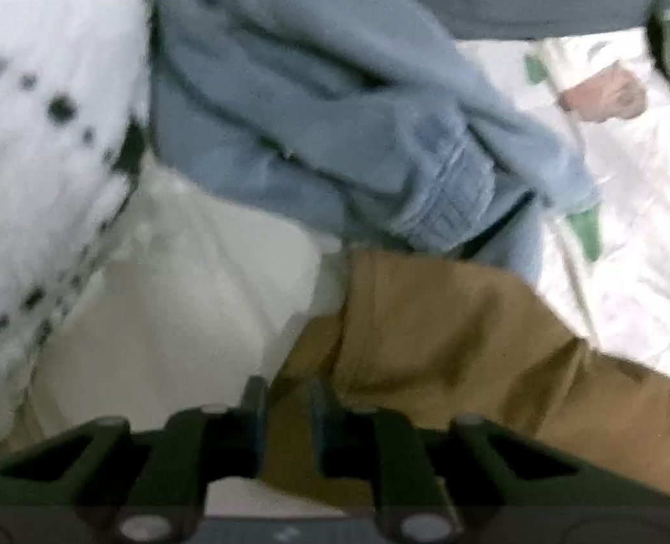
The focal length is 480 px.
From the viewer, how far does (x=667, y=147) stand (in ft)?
1.54

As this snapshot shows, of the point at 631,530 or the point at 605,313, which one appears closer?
the point at 631,530

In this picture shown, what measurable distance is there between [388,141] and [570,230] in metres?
0.22

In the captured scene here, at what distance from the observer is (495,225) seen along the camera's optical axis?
31.3 centimetres

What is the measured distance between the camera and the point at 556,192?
36.0 centimetres

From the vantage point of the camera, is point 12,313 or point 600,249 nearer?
point 12,313

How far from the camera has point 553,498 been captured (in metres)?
0.06

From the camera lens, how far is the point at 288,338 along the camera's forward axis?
0.856 feet

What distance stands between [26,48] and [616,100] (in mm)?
593

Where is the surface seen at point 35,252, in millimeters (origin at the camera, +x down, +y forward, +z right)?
(-8, 163, -120)

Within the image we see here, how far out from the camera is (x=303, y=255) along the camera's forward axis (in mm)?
290

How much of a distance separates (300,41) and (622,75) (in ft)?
1.52

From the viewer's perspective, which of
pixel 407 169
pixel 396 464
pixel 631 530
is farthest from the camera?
pixel 407 169

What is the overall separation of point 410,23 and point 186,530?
306mm

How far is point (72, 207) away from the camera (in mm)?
176

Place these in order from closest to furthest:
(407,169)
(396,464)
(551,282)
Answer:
(396,464)
(407,169)
(551,282)

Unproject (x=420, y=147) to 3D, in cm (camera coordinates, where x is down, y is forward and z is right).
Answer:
(-7.2, 26.6, 5.0)

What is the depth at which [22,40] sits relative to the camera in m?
0.14

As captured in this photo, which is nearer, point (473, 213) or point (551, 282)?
point (473, 213)

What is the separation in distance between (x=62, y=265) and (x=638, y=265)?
0.48m

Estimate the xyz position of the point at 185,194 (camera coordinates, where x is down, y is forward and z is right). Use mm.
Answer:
(-49, 287, -94)

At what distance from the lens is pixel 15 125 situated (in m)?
0.14

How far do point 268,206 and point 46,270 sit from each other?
0.15m
